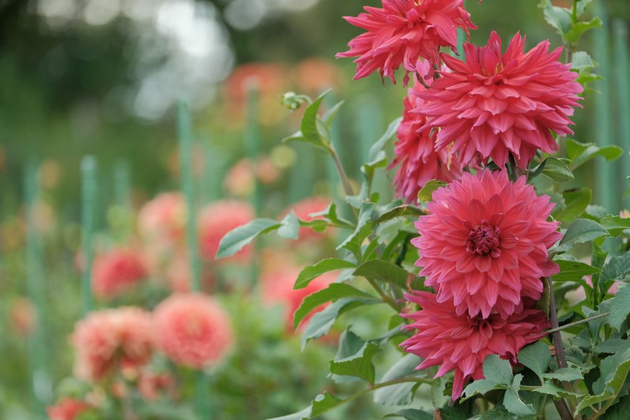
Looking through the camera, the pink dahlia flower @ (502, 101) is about 971 millimeters away.
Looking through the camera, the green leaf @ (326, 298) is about 1149 millimeters away.
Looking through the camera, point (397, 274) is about 1097 millimeters away.
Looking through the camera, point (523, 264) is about 959 millimeters away.
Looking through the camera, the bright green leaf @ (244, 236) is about 1172 millimeters away.
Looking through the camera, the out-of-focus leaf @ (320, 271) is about 1117 millimeters away.
